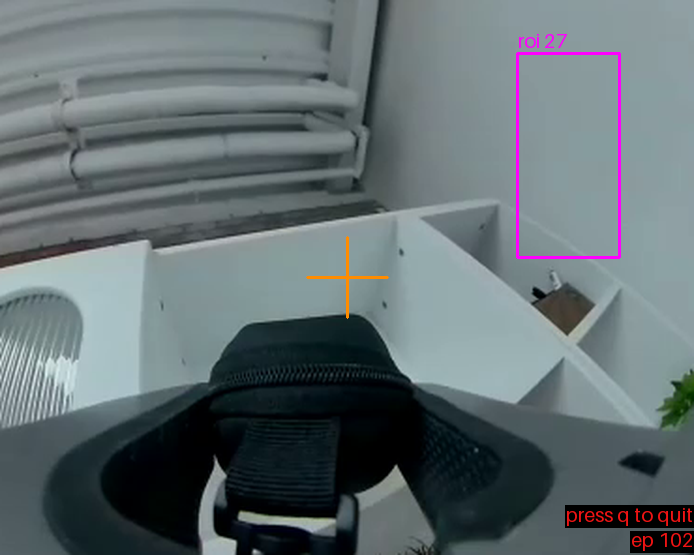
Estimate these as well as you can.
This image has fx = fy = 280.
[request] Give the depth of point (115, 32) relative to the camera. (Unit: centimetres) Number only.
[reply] 61.4
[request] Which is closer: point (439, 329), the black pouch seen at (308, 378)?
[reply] black pouch seen at (308, 378)
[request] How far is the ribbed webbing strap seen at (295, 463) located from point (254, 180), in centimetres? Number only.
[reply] 99.7
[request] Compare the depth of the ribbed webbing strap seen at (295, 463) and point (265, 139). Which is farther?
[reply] point (265, 139)
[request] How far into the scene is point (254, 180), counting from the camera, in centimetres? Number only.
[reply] 93.6
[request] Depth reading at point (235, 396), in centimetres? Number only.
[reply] 9.2
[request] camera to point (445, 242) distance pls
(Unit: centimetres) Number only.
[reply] 42.8
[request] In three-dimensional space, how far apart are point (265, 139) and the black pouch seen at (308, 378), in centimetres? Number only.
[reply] 93.1
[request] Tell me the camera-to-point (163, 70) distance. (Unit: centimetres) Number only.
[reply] 80.1
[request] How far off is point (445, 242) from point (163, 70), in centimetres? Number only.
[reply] 121.2
